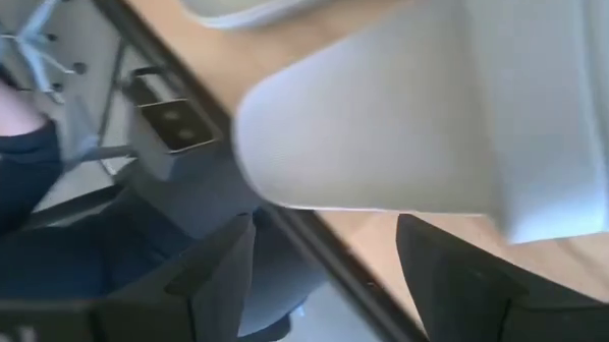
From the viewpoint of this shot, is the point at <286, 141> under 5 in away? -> no
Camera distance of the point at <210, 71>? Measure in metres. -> 0.271
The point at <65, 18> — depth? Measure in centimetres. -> 149.4
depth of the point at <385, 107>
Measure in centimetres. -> 19.3
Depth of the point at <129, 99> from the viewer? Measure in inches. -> 8.6
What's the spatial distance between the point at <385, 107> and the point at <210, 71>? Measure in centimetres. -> 15.4
